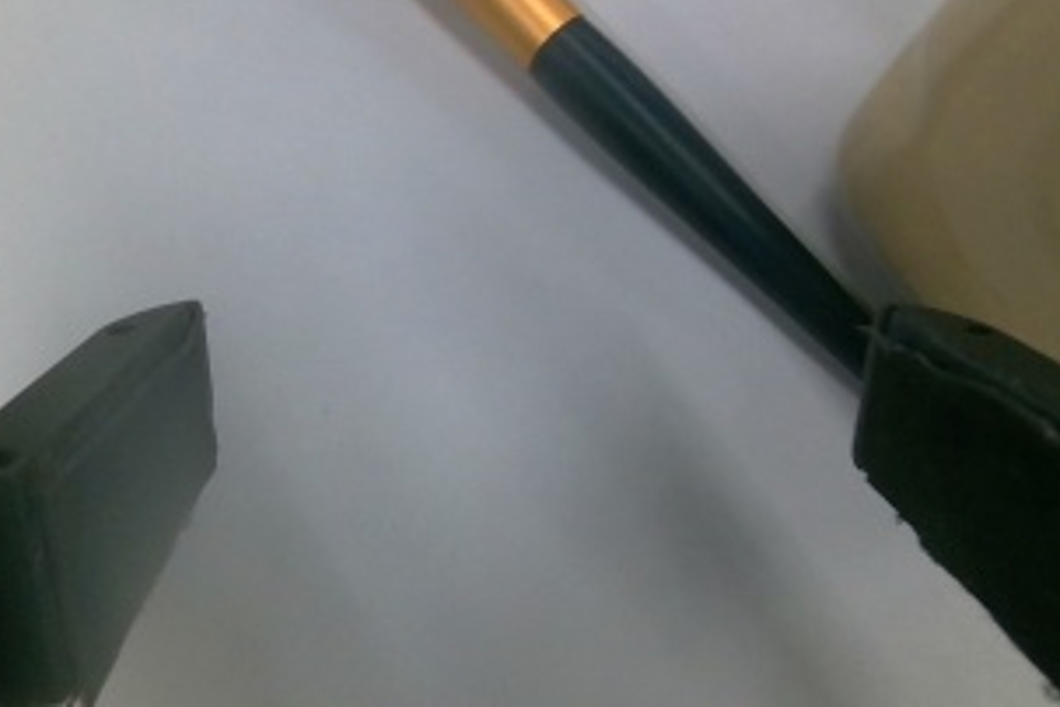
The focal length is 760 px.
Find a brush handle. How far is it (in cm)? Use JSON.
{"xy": [585, 71], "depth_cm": 15.4}
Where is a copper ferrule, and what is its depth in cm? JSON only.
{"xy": [516, 5], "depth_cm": 15.7}
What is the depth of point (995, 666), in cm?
13.6
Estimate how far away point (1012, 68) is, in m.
0.102
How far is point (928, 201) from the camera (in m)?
0.130
